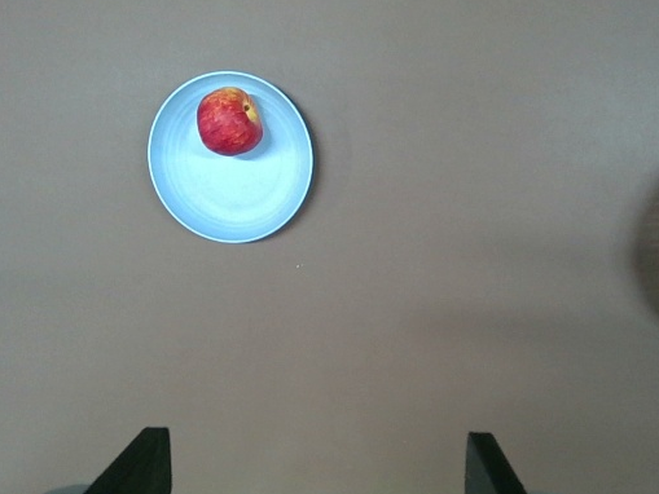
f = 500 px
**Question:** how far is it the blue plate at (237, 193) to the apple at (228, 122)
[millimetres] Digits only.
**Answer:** 127

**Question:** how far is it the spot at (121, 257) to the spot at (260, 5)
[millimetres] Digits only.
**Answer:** 360

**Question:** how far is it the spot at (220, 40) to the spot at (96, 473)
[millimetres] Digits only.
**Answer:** 629

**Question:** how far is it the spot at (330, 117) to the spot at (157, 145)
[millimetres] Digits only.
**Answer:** 211

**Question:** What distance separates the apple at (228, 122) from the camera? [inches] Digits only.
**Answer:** 20.3

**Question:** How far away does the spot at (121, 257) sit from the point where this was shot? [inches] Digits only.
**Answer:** 26.3

